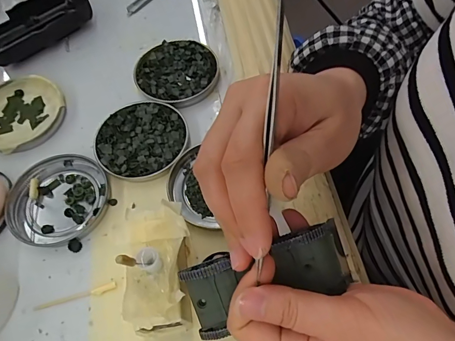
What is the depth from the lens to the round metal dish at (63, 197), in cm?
28.4
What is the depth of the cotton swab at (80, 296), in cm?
25.3
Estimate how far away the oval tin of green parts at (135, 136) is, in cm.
30.2
